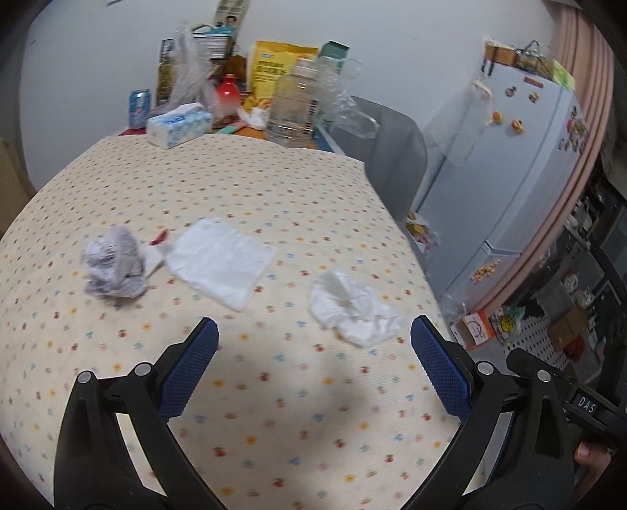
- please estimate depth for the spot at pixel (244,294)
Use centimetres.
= 20.6
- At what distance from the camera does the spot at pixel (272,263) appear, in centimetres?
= 26.2
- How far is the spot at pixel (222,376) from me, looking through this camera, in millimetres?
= 159
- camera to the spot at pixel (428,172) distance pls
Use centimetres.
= 119.6
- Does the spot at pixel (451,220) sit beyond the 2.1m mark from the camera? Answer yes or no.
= No
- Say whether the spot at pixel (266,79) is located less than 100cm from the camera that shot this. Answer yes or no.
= Yes
